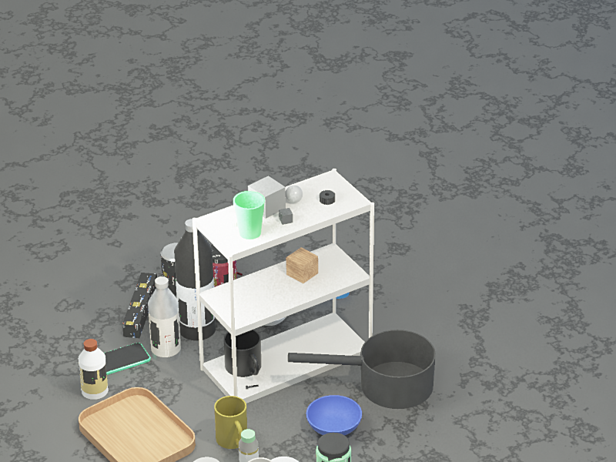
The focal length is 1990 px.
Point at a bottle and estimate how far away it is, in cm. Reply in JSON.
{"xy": [164, 323], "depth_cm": 455.5}
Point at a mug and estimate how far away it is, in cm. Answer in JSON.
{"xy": [229, 420], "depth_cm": 433.1}
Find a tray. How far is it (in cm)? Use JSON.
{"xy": [136, 428], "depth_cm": 443.3}
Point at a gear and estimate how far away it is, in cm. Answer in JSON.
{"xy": [327, 197], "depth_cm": 438.3}
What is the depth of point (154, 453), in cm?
436.5
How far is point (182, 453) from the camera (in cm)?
435.2
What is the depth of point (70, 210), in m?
5.122
